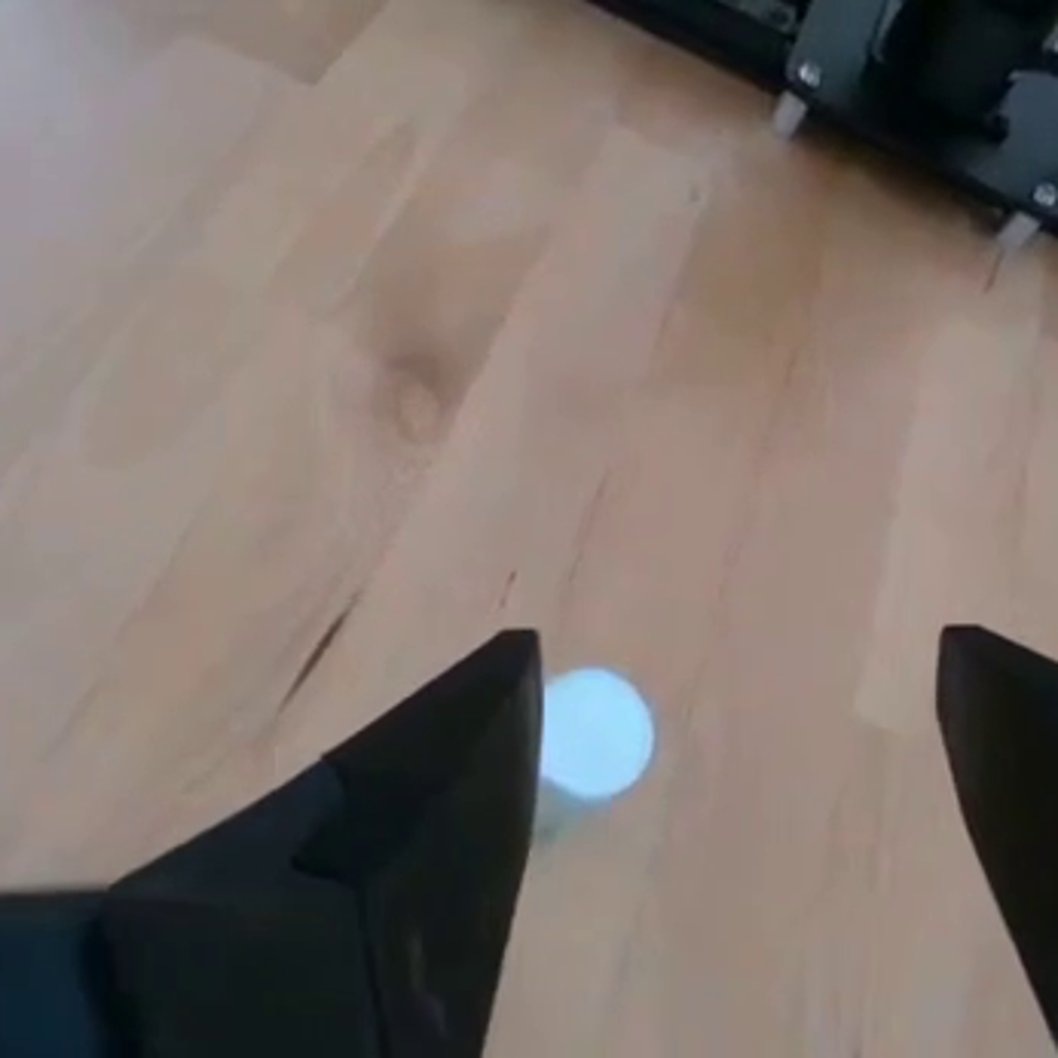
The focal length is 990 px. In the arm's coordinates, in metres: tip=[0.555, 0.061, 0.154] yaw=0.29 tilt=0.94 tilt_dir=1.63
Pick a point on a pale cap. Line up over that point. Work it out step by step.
Pale cap: at (594, 738)
Going straight down, the gripper lands at: (517, 907)
Error right in the picture ≈ 0.004 m
Error up in the picture ≈ 0.025 m
Picture right, in the arm's axes = (cos(yaw), sin(yaw)) = (cos(0.29), sin(0.29)) = (0.958, 0.286)
Picture up, in the arm's axes = (-sin(yaw), cos(yaw)) = (-0.286, 0.958)
Move = error right * picture right + error up * picture up = 0.004 * (0.958, 0.286) + 0.025 * (-0.286, 0.958) = (-0.003, 0.025) m
Target = tip + move = (0.555, 0.061) + (-0.003, 0.025) = (0.552, 0.086) m
Length of the move = sqrt((-0.003)^2 + 0.025^2) = 0.025 m
Lined up before the move (within 0.02 m)? 0.025 >= 0.02, so no
